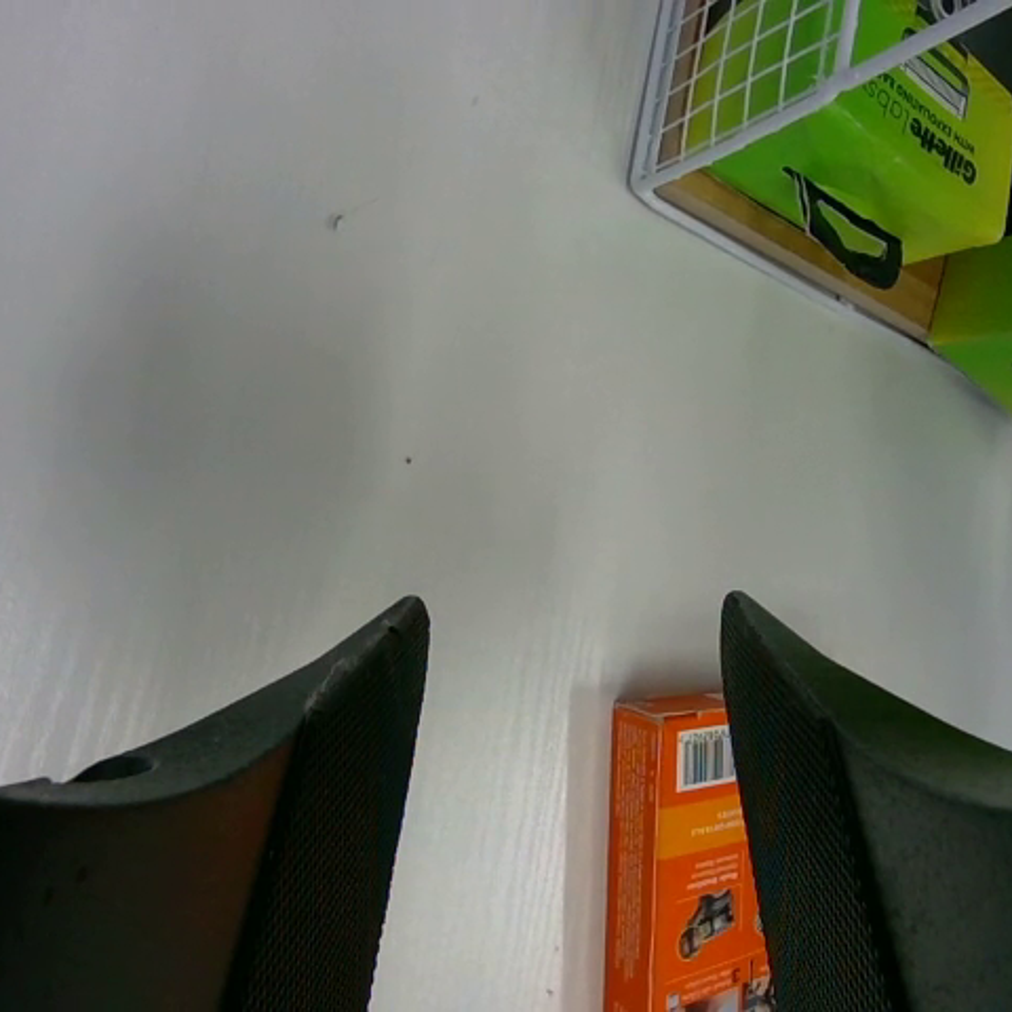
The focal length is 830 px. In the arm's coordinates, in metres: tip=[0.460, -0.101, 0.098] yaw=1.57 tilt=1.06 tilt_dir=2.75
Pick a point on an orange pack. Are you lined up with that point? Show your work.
Orange pack: pixel (682, 926)
Spot straight below the gripper: (388, 595)
Gap right in the picture: about 0.085 m
Gap up in the picture: about -0.100 m
Picture right, in the arm's axes = (cos(yaw), sin(yaw)) = (cos(1.57), sin(1.57)) = (0.001, 1.000)
Picture up, in the arm's axes = (-sin(yaw), cos(yaw)) = (-1.000, 0.001)
Move = gap right * picture right + gap up * picture up = 0.085 * (0.001, 1.000) + (-0.100) * (-1.000, 0.001) = (0.100, 0.085) m
New position = tip + move = (0.460, -0.101) + (0.100, 0.085) = (0.560, -0.016) m
Length of the move = sqrt(0.100^2 + 0.085^2) = 0.131 m
Lined up (within 0.02 m)? 0.131 >= 0.02, so no
